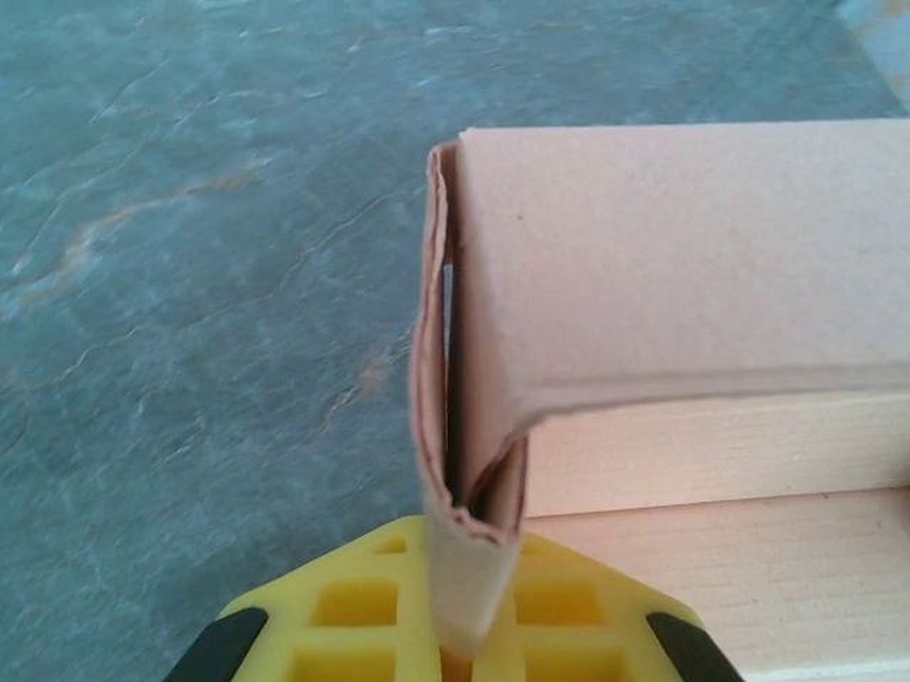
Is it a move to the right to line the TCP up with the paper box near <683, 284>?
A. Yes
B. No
A
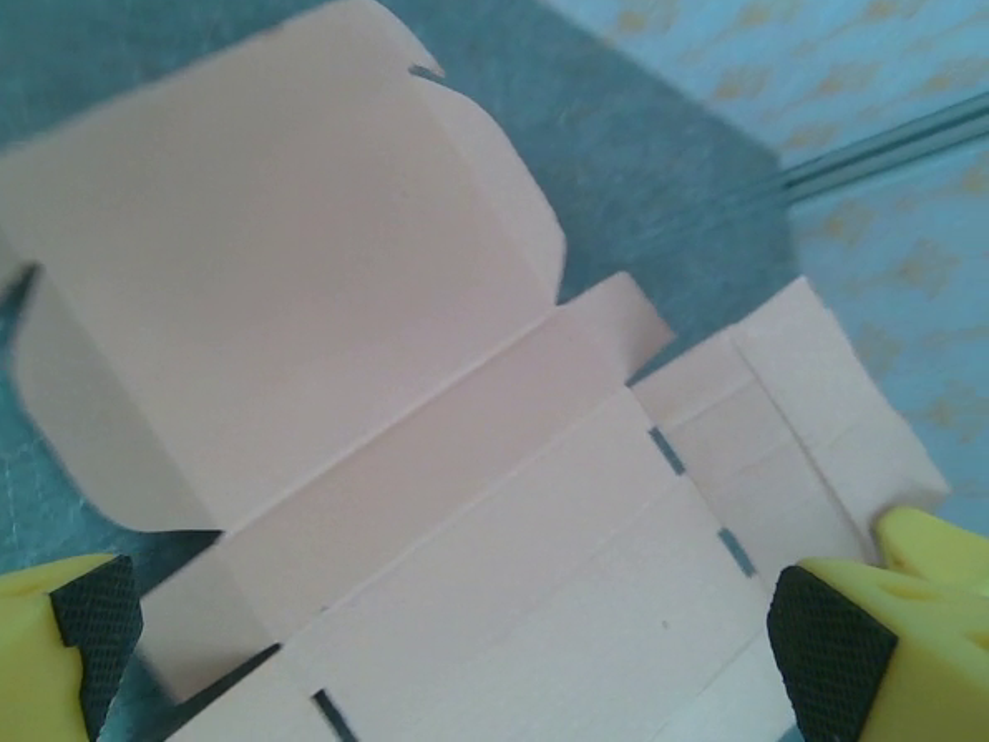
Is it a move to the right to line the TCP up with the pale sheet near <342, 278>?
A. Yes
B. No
B
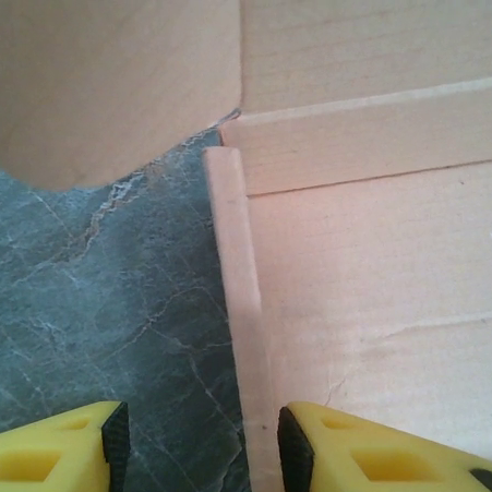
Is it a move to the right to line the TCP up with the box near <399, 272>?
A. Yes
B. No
A
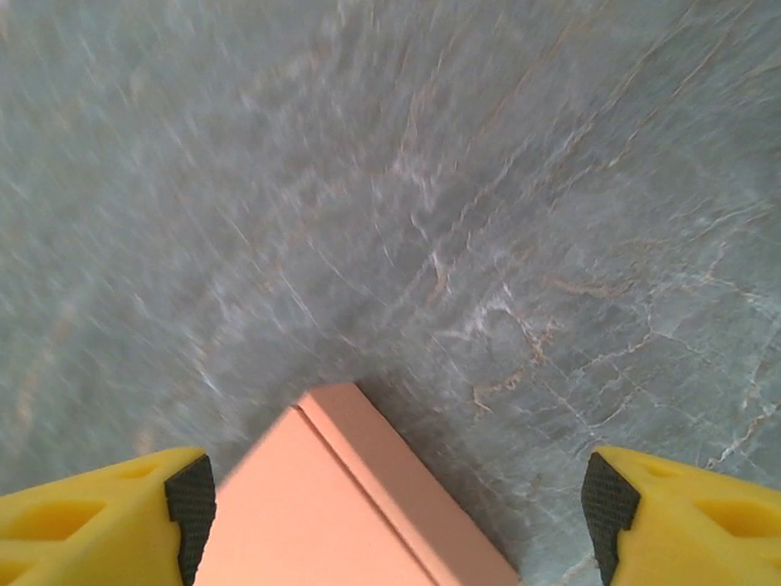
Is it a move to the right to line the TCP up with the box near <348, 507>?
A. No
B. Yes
A
